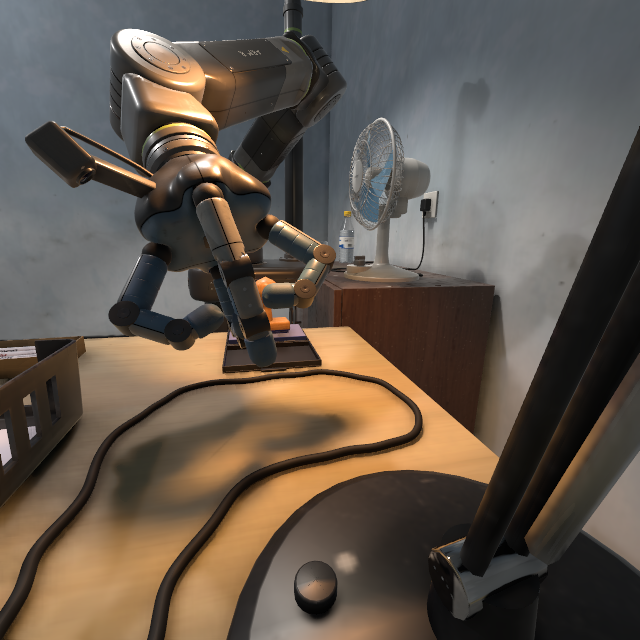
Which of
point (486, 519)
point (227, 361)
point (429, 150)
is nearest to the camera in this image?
point (486, 519)

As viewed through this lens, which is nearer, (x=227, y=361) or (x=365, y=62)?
(x=227, y=361)

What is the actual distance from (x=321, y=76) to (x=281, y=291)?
0.407 m

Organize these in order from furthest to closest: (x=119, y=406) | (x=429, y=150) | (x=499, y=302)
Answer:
1. (x=429, y=150)
2. (x=499, y=302)
3. (x=119, y=406)

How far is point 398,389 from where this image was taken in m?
0.328

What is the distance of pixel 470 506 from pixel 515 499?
0.097 m

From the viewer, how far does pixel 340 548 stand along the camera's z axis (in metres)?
0.139

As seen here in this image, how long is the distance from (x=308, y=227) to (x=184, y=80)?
88.52 inches

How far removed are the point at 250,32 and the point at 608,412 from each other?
2.771 meters

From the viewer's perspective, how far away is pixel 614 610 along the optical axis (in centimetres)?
11.7

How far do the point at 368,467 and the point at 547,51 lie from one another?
910 millimetres

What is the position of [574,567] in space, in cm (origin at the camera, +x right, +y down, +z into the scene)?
(10.2, 9.9, 13.2)

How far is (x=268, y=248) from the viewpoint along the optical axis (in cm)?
243.3

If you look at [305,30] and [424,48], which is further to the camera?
[305,30]

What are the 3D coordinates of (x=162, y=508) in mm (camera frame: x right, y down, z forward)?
(-87, 104, 182)

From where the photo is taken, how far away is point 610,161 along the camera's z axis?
0.573 metres

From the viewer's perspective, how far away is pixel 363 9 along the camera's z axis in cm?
163.4

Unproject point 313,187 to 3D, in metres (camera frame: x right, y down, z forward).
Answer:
(-0.047, -0.963, 2.397)

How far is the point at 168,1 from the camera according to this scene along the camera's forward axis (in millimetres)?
1958

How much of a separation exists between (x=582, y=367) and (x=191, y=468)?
0.716 feet

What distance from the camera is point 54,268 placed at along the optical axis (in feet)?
7.103

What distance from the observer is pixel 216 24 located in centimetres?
203.6

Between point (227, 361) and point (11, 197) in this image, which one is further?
point (11, 197)
